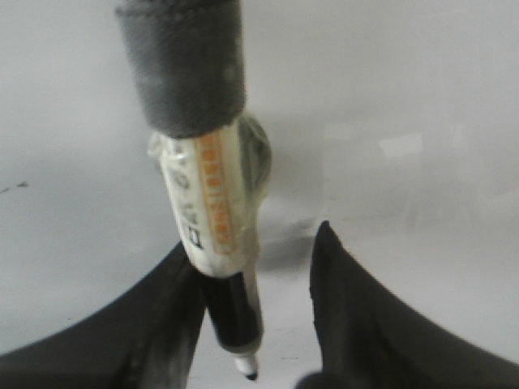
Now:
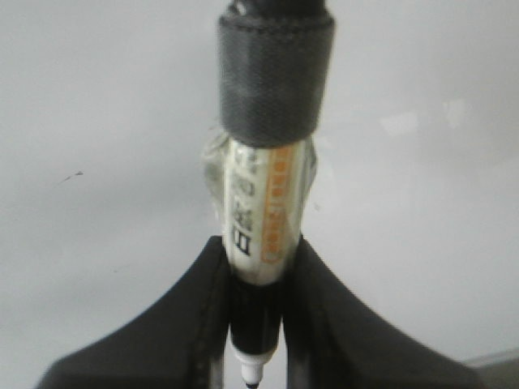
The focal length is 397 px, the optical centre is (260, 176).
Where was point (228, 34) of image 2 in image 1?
moved
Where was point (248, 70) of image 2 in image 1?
moved
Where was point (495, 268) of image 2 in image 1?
out of view
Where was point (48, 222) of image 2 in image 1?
out of view
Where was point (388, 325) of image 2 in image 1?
on the gripper
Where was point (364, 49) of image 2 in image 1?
[498, 39]
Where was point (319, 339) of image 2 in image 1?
on the gripper
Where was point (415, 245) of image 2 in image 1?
[471, 311]
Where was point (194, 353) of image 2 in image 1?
on the gripper
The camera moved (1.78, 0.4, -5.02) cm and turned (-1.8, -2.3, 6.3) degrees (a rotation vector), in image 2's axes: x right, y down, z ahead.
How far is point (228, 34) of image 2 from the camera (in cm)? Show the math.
Same point in image 1: it moved, so can't triangulate
Estimated depth ≈ 7.3 cm
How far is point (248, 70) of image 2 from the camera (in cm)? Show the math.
Same point in image 1: it moved, so can't triangulate
Estimated depth ≈ 7.4 cm
